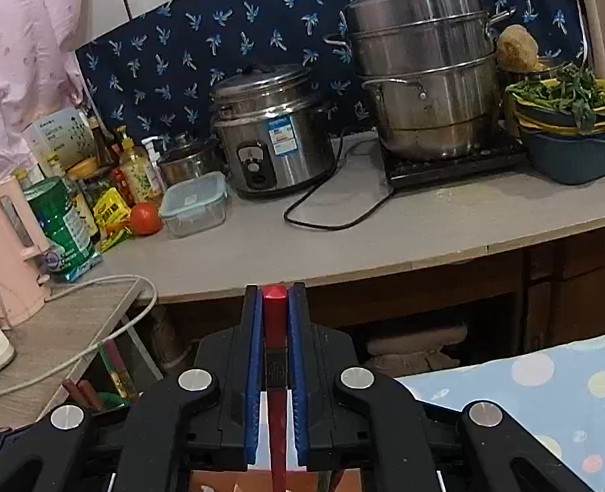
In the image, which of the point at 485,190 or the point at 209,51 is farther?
the point at 209,51

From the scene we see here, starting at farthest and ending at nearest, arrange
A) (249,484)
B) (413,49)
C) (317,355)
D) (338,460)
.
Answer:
(413,49) → (249,484) → (317,355) → (338,460)

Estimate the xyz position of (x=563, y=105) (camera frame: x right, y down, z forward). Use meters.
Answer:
(0.416, -0.205, 0.528)

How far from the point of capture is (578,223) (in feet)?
1.717

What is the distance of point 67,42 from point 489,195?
118.9 centimetres

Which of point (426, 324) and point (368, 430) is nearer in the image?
point (368, 430)

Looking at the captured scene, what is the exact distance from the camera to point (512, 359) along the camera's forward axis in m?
0.408

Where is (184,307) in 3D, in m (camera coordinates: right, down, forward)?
(-0.243, 0.131, 0.832)

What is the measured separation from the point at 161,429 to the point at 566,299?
2.896 feet

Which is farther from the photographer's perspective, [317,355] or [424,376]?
[424,376]

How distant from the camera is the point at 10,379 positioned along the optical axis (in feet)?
1.587

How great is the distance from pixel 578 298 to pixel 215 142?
3.209 feet

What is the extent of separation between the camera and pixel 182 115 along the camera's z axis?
114.7 cm

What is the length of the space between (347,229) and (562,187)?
0.396 meters

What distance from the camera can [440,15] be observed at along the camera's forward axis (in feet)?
1.924

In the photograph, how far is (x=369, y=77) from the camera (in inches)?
28.04

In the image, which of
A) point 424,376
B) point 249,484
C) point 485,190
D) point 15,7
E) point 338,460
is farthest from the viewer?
point 15,7

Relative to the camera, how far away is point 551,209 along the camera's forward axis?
0.575 m

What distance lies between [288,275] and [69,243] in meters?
0.483

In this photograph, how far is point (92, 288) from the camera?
0.690 m

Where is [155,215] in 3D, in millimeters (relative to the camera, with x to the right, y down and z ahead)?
(-334, -66, 903)

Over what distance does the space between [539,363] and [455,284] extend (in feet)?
1.108

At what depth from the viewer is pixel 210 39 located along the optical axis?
99.3 cm
